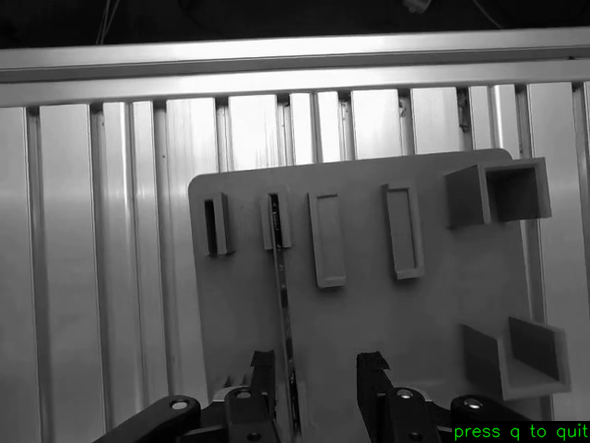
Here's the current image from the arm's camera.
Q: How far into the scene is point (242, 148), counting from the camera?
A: 23.5 centimeters
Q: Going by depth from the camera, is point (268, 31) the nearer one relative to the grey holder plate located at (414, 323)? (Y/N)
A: N
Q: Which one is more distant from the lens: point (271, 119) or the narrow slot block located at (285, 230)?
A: point (271, 119)
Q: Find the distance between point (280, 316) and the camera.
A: 22.3 centimeters
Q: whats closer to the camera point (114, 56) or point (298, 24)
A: point (114, 56)
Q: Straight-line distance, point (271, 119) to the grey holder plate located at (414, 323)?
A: 15.8 centimeters
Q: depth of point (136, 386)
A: 22.9 centimeters
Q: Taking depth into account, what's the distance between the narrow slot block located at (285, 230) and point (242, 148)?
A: 6.7 centimeters
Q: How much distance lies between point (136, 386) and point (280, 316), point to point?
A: 10.3 centimeters
